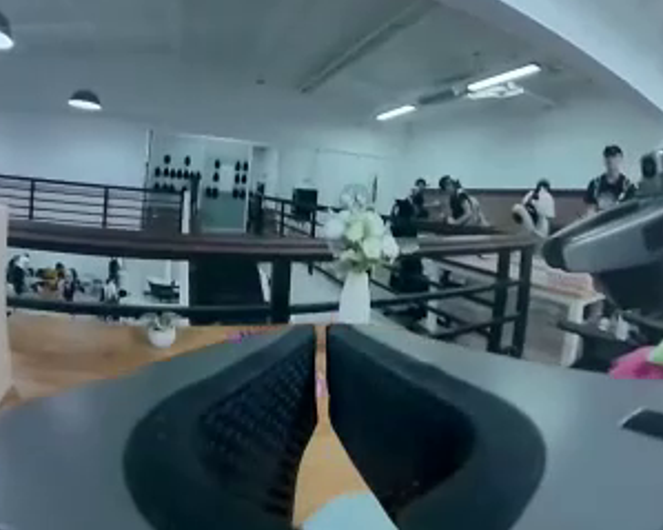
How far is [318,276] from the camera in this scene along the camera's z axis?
159.04 inches

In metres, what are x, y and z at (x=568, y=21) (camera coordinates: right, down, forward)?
(1.498, -1.358, 1.439)

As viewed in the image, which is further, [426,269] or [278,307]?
[426,269]

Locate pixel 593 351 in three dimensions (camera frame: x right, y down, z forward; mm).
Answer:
(1030, 404, 1210)

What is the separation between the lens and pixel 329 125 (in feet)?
17.564

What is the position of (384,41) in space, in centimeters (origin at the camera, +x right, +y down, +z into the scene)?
(75.1, -288.9, 371.7)

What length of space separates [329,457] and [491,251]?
1.248 m

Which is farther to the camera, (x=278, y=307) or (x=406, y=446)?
(x=278, y=307)

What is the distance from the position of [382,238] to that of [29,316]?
0.900 m

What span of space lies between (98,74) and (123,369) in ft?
18.490

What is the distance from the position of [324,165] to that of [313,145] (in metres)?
0.390

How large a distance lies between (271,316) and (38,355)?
25.79 inches

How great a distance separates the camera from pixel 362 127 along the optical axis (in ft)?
18.061

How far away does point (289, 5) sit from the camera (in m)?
3.068

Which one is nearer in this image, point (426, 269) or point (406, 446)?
point (406, 446)

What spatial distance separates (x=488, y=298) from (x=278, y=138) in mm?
4611

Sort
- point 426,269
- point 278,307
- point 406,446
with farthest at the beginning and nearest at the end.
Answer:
1. point 426,269
2. point 278,307
3. point 406,446

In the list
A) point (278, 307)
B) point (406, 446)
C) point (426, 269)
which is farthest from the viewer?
point (426, 269)

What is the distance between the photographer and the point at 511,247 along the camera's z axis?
154.0cm

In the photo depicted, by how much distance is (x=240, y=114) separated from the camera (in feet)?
16.745

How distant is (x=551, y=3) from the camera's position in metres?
1.352

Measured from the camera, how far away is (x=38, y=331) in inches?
26.12

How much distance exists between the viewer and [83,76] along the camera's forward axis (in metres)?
3.943
